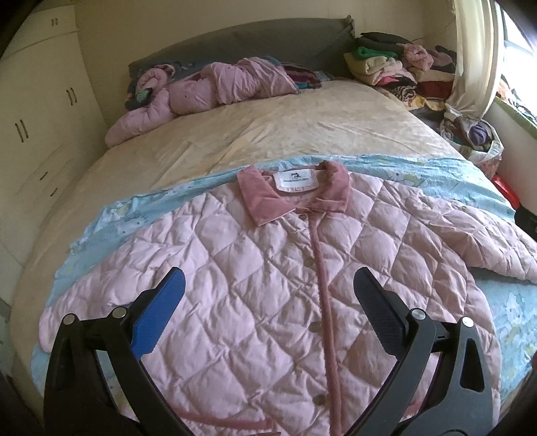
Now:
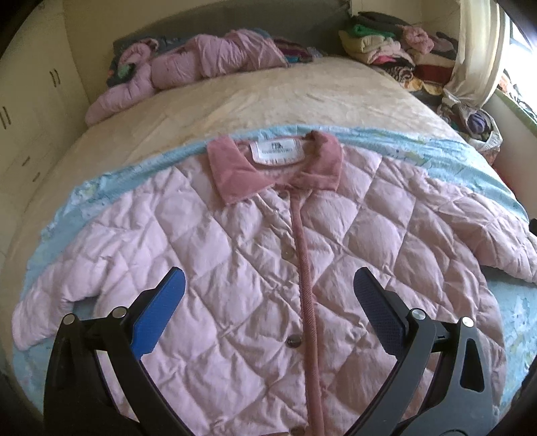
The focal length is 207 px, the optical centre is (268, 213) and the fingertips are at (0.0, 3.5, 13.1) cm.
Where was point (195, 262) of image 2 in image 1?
[235, 271]
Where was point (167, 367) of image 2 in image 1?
[213, 352]
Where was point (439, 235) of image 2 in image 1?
[429, 244]
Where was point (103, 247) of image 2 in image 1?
[151, 259]
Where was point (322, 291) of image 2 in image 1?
[335, 289]
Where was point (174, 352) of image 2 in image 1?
[220, 340]
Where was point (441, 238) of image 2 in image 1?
[431, 246]
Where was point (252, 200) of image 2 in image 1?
[278, 222]
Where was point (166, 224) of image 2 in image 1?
[207, 240]
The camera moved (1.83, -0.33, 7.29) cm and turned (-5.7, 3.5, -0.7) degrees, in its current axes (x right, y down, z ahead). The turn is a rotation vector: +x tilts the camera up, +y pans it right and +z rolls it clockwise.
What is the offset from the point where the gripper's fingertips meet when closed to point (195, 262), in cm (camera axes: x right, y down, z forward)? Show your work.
Same point in image 1: (235, 271)
Lens distortion: too large to triangulate
Depth by eye: about 23.5 cm
Right of the camera: about -8.8 cm
Down from the camera: about 5.9 cm
Offset = (right, down, depth) - fingertips = (-8.8, 5.9, 23.5) - (0.0, 3.5, 13.1) = (-8.8, 2.4, 10.4) cm
Is that point where the fingertips would close? no
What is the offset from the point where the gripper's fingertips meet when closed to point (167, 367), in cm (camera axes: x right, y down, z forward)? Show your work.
Same point in image 1: (213, 352)
Lens distortion: too large to triangulate
Depth by eye: about 14.4 cm
Right of the camera: about -10.0 cm
Down from the camera: about 15.2 cm
Offset = (right, down, depth) - fingertips = (-10.0, 15.2, 14.4) - (0.0, 3.5, 13.1) = (-10.0, 11.7, 1.3) cm
Is that point where the fingertips would close? no
